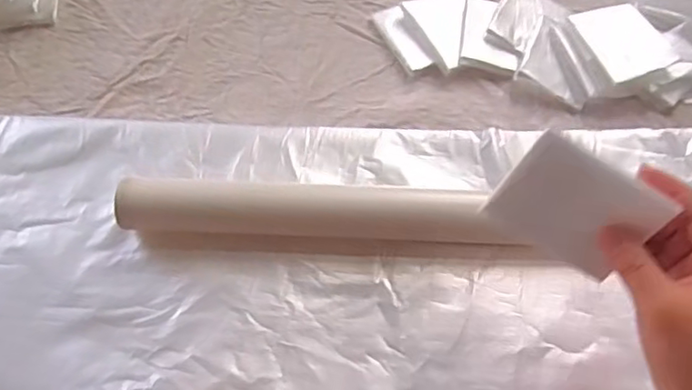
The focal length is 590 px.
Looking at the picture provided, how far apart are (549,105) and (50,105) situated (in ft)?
1.41

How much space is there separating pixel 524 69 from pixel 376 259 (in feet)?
0.70

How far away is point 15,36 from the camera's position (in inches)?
22.00

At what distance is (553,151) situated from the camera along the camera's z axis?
311 millimetres

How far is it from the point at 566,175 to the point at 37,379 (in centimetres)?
36.3

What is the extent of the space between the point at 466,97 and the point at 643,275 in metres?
0.25

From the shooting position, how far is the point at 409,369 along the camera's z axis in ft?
1.32

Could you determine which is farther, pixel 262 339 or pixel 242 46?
pixel 242 46

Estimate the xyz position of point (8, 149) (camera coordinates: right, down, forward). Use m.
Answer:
(-0.277, -0.037, 0.492)

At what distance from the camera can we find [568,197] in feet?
1.04

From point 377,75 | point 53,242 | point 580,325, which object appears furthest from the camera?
point 377,75

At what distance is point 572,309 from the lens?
1.342ft

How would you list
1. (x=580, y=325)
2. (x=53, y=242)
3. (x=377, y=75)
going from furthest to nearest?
(x=377, y=75) → (x=53, y=242) → (x=580, y=325)

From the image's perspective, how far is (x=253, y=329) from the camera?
1.363 feet

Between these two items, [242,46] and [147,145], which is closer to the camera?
[147,145]

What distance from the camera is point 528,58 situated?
1.670 ft

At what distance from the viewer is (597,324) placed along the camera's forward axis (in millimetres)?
403

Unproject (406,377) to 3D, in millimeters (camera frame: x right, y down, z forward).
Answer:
(41, 124, 400)

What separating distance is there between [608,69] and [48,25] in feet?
1.67

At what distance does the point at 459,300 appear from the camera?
41.9 centimetres

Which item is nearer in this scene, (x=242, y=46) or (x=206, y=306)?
(x=206, y=306)

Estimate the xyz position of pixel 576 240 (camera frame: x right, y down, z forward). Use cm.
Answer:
(12.7, 2.5, 32.4)

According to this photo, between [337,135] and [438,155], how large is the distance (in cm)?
8.4
